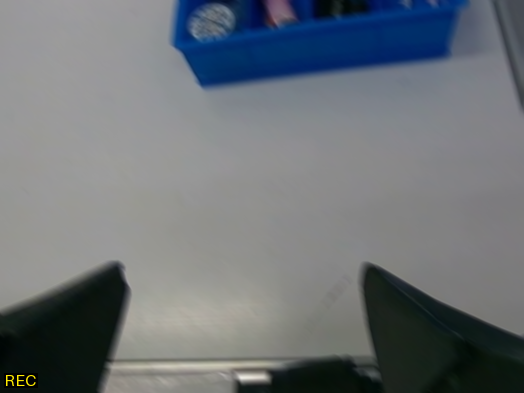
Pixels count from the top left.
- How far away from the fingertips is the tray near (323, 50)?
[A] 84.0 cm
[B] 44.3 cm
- [B]
